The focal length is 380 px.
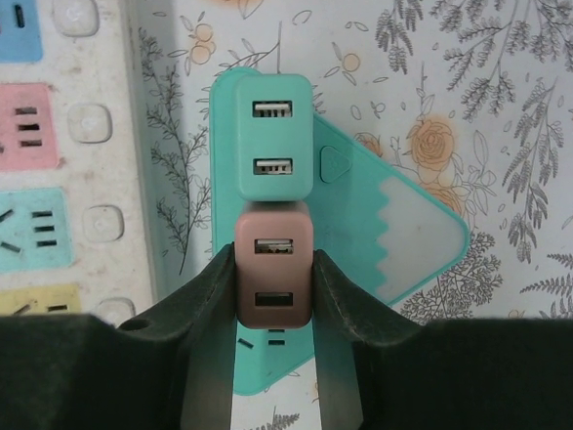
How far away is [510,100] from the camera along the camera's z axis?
0.723 feet

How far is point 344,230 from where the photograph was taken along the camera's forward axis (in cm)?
17.0

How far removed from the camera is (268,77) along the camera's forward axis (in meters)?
0.117

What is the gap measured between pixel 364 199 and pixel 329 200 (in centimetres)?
1.6

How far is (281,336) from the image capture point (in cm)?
17.9

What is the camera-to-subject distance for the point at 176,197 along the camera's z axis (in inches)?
7.72

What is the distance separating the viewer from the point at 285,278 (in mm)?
125

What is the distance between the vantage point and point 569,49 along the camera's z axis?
0.222 m

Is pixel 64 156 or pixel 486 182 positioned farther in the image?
pixel 486 182

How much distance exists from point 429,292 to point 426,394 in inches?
8.35

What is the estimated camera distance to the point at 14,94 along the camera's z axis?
5.81 inches

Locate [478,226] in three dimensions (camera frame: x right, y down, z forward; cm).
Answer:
(11.6, 0.7, 23.2)

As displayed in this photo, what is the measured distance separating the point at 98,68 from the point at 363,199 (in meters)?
0.123

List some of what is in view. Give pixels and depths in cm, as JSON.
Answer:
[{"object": "salmon-pink rectangular USB charger plug", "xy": [273, 235], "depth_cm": 12.3}, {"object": "mint-green USB charger plug", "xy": [273, 140], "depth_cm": 12.0}]

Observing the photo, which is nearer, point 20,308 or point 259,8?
point 20,308

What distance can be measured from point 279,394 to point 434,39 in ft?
0.717

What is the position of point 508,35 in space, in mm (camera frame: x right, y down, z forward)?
(125, -101, 213)
